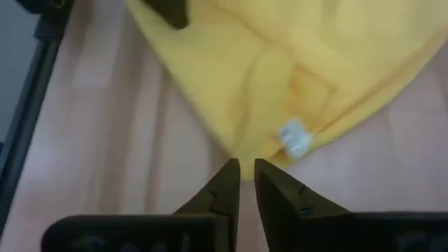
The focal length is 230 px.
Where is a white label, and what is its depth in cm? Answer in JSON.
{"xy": [294, 137], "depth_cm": 15.6}
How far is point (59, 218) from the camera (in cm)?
15.7
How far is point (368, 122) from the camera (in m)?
0.168
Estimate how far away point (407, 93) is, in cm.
17.4
